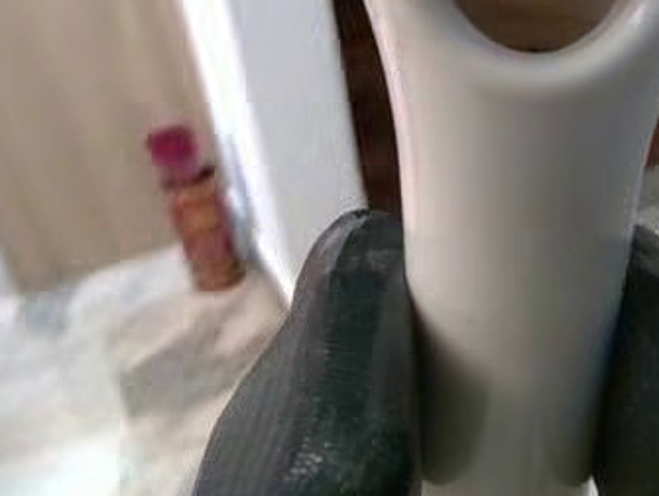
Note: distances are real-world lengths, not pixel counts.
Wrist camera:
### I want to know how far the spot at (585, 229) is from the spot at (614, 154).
0.7 cm.

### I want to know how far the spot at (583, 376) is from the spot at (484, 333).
1.2 cm.

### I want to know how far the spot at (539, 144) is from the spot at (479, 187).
0.6 cm.

